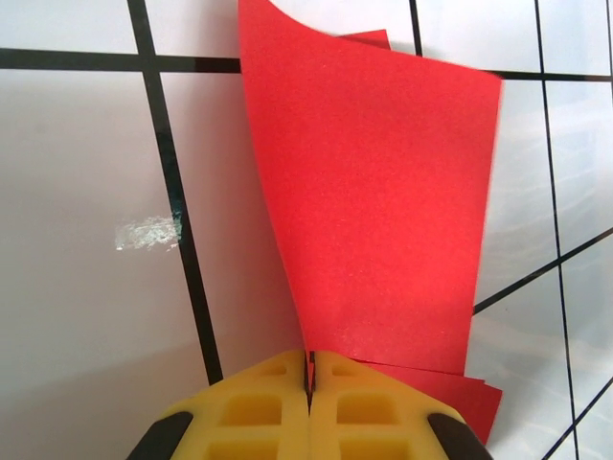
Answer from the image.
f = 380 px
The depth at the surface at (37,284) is 77 millimeters.
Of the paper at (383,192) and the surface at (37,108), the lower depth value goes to the surface at (37,108).
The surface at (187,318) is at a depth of 94 millimeters.
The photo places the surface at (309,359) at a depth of 85 millimeters.
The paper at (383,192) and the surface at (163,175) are 70 millimeters apart.
